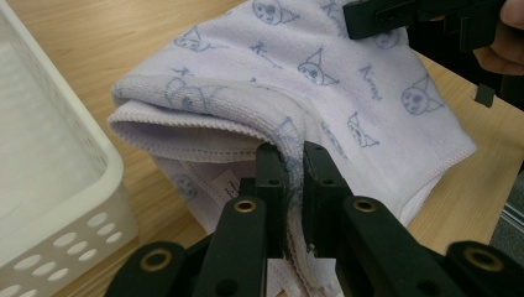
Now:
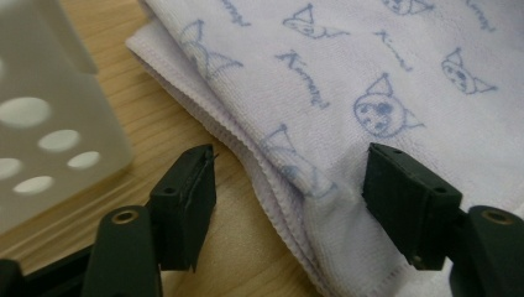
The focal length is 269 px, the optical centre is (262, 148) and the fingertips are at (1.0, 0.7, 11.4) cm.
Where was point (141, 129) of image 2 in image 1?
[142, 212]
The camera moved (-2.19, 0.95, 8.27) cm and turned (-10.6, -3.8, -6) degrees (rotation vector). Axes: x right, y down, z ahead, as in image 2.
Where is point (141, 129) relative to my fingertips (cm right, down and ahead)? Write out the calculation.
In image 1: (142, 212)
Lens distortion: small
Corrected for the turn = (142, 212) rotated by (10.6, 3.8, 6) degrees = (162, 149)
Disparity in x = 162 - 141 = 21 px
Pixels from centre = 162 - 262 = -100 px
Depth = (focal length * move right - pixels from centre * move ahead) / disparity = (269 * (-2.19) - (-100) * 8.27) / 21 = (-589.11 - (-827)) / 21 = 237.89 / 21 = 11.3 cm
Right of the camera = (x - centre x) * depth / focal length = (141 - 262) * 11.3 / 269 = -5.1 cm
Down from the camera = (y - centre y) * depth / focal length = (129 - 148) * 11.3 / 269 = -0.8 cm
Offset = (right, down, depth) - fingertips = (-5.1, -0.8, 11.3) - (1.0, 0.7, 11.4) = (-6.1, -1.5, -0.1) cm
Between the fingers? no
